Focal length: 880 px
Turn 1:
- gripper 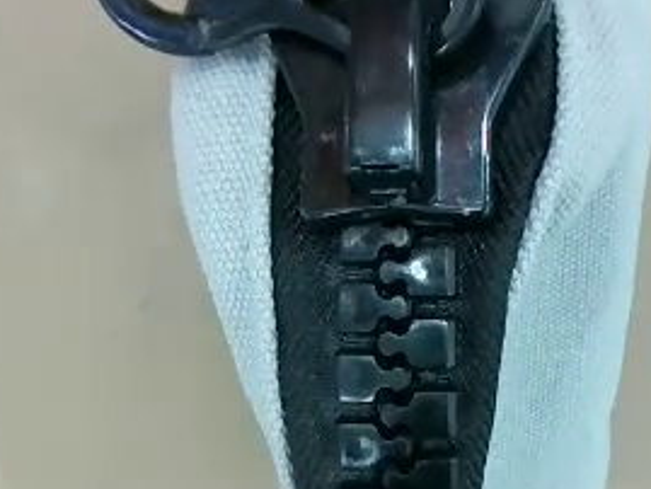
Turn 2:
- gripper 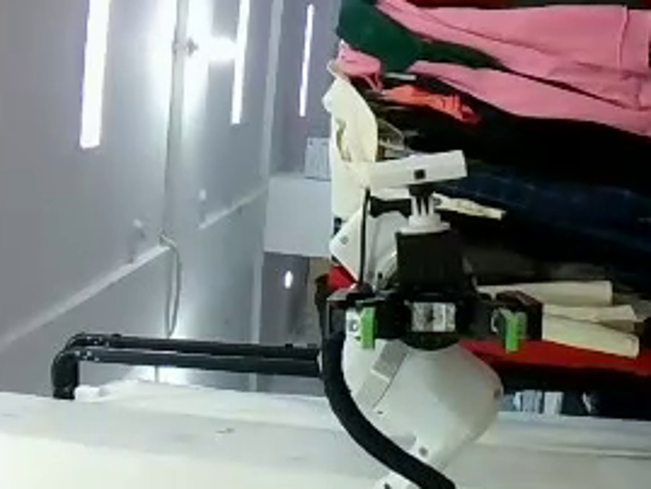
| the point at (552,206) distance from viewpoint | 176.5 centimetres. |
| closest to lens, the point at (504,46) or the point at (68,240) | The point at (504,46). |
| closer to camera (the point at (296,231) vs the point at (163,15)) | The point at (163,15). |
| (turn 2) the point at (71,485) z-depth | 190.0 centimetres. |
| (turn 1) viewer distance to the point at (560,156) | 9.6 centimetres. |
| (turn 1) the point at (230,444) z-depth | 25.8 centimetres. |
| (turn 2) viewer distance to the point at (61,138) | 289.4 centimetres. |
